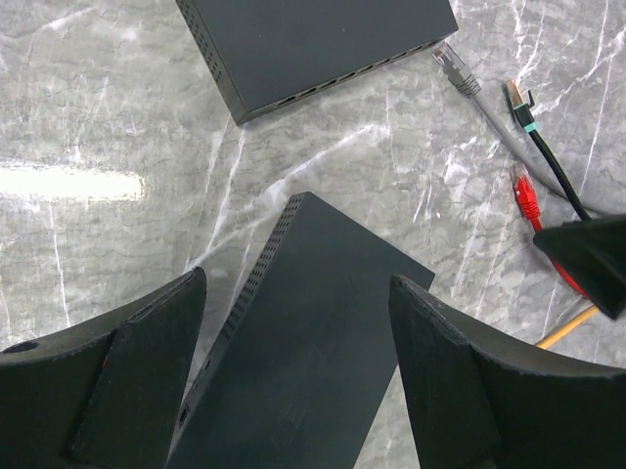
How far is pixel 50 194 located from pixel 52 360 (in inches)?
5.62

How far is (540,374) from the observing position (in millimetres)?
55

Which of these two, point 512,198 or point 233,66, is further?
point 512,198

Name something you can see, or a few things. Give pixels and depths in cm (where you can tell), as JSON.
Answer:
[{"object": "teal band", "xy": [530, 127]}, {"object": "grey plug", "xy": [459, 71], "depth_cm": 27.1}]

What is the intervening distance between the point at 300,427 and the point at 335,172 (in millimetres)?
147

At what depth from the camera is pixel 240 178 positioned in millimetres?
214

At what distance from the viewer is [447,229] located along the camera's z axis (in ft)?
0.896

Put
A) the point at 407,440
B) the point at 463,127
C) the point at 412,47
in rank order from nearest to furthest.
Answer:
the point at 412,47 < the point at 407,440 < the point at 463,127

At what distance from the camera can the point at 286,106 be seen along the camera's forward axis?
0.225m

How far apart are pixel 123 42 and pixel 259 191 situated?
10.1cm

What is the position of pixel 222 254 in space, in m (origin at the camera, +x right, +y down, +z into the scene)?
(-0.049, 0.010, 0.209)

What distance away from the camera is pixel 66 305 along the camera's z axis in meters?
0.180

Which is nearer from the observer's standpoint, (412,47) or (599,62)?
(412,47)

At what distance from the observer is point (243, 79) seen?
18.9 centimetres

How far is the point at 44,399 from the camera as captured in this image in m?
0.061

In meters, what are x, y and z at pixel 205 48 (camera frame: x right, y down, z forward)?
(-0.054, -0.097, 0.195)

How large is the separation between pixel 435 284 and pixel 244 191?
149mm

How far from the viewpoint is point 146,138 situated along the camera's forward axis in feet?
0.637
